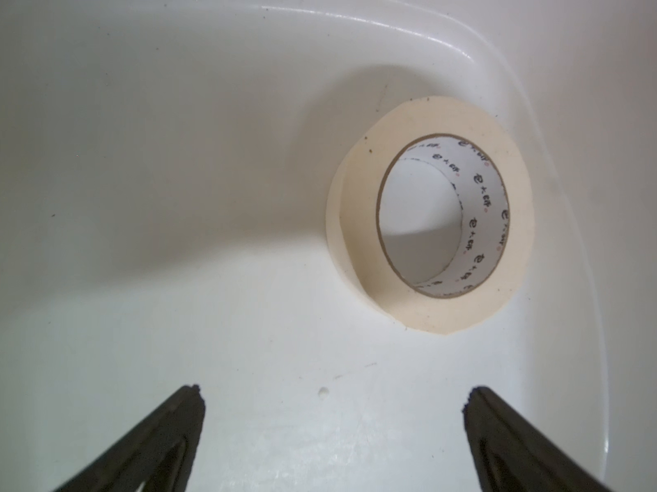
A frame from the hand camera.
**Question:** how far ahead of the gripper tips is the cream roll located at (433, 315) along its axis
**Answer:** 0.050 m

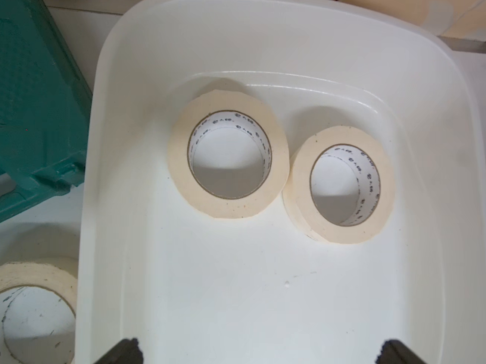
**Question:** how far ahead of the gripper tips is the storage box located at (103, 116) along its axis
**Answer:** 0.117 m

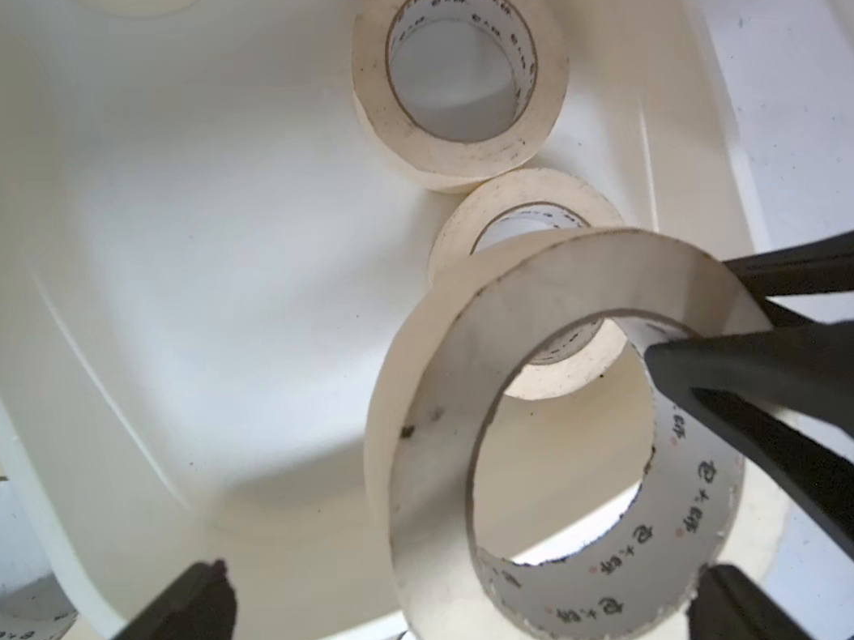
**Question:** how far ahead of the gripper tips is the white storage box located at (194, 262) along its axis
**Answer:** 0.203 m

